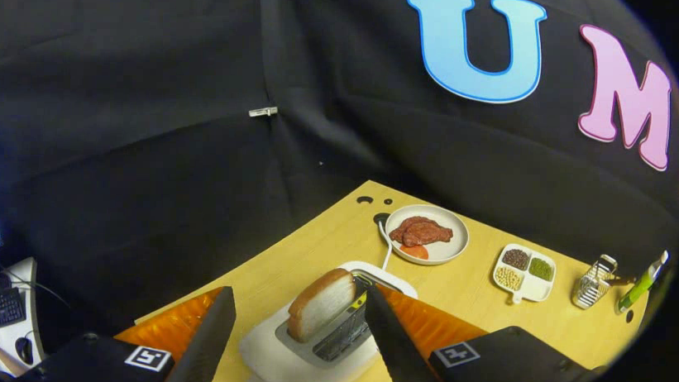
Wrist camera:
**Question:** Determine whether the white toaster at pixel x=303, y=365 or the spot at pixel x=292, y=56 is closer to the camera.
**Answer:** Going with the white toaster at pixel x=303, y=365.

**Question:** Determine whether the spot at pixel x=188, y=95 or the spot at pixel x=366, y=176 is closer to the camera.
**Answer:** Going with the spot at pixel x=188, y=95.

**Question:** Determine whether the spot at pixel x=323, y=177 or the spot at pixel x=346, y=377 is closer to the camera.
**Answer:** Going with the spot at pixel x=346, y=377.

**Question:** Determine whether the spot at pixel x=264, y=25 or the spot at pixel x=451, y=291 is closer to the camera.
**Answer:** Going with the spot at pixel x=451, y=291.

